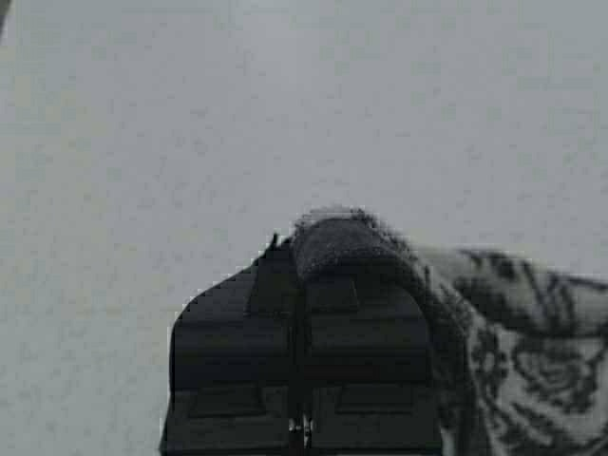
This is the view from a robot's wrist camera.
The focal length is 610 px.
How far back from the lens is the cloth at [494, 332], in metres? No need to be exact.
about 0.28m
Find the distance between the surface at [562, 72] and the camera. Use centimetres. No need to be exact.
about 42cm
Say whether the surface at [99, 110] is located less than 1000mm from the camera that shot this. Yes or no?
yes
